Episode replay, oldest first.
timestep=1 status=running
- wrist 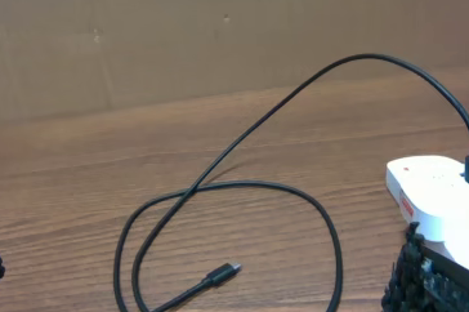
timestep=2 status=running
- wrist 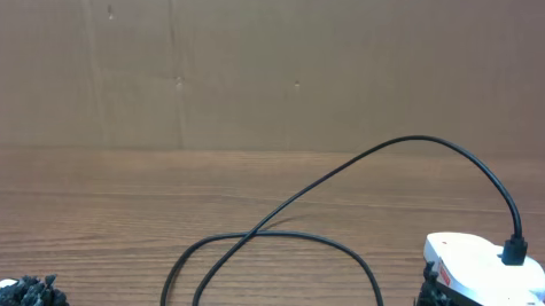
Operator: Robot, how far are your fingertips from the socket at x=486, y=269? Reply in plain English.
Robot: Distance from the fingertips to the socket at x=486, y=269: 27.5 cm.
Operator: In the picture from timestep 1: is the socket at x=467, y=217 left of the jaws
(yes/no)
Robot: No.
